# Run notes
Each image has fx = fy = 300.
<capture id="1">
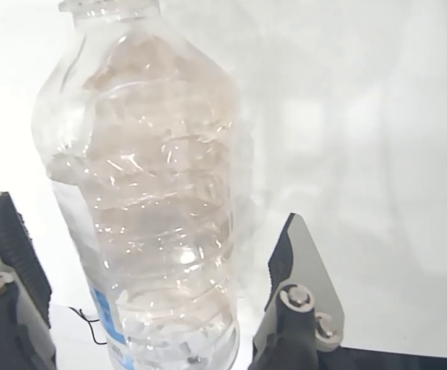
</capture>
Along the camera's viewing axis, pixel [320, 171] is 14.0 cm out.
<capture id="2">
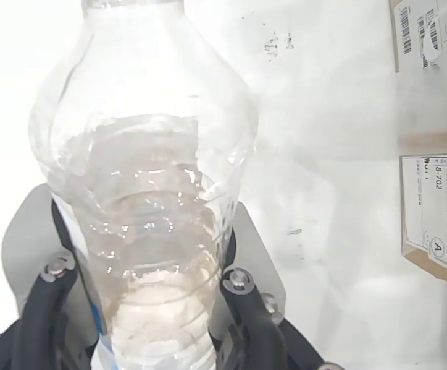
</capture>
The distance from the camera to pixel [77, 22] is 26.5 cm.
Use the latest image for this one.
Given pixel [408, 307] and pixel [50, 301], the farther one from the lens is pixel [408, 307].
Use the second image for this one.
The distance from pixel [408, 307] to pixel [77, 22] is 41.9 cm.
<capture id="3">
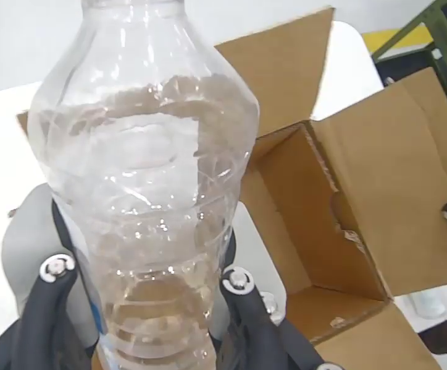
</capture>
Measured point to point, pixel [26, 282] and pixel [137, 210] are 4.8 cm apart.
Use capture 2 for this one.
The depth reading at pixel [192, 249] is 9.4 cm.
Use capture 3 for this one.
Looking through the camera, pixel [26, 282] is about 8.4 cm away.
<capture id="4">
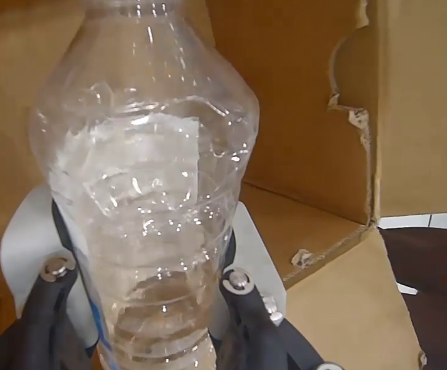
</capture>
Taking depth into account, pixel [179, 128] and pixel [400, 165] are 23.5 cm apart.
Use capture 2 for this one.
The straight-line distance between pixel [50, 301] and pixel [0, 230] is 30.0 cm.
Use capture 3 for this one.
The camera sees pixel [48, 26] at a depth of 110.9 cm.
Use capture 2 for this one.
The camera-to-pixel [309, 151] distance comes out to 28.9 cm.
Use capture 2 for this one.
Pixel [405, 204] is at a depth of 28.8 cm.
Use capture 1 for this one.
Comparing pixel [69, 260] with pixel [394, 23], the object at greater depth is pixel [69, 260].
